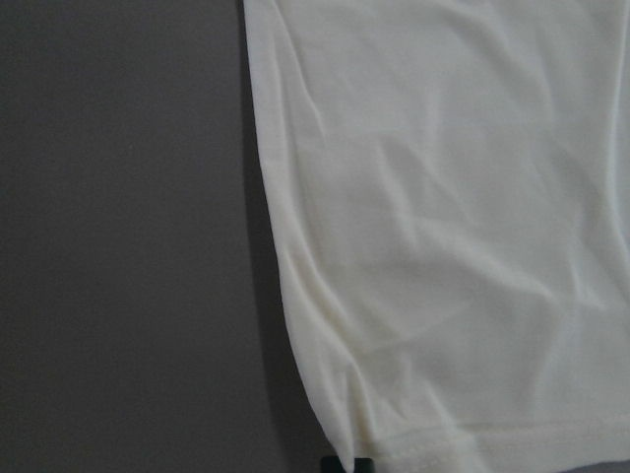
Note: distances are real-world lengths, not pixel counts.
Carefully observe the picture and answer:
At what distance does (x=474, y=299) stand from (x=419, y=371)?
0.04m

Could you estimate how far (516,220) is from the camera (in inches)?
7.33

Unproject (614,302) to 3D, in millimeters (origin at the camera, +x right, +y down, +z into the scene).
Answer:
(126, 26, 192)

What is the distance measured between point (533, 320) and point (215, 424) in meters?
0.13

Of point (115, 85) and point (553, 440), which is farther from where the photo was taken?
point (553, 440)

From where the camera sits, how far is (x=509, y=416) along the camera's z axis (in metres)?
0.18

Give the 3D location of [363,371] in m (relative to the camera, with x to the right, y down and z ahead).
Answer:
(0.018, 0.049, 0.170)

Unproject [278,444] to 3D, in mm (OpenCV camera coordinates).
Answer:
(-14, 76, 169)

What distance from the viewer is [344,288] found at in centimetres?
17.3

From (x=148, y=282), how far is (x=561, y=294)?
0.16 m

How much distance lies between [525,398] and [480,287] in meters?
0.05

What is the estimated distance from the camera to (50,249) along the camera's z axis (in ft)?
0.51

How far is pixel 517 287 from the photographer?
0.18m

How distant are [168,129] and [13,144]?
0.169ft

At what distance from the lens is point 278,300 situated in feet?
0.55

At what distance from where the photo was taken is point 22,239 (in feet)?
0.51

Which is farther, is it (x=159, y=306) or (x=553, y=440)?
(x=553, y=440)

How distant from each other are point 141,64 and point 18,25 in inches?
1.64

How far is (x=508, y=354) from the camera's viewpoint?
18.4cm

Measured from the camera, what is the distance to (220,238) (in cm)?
16.5

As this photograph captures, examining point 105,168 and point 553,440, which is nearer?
point 105,168
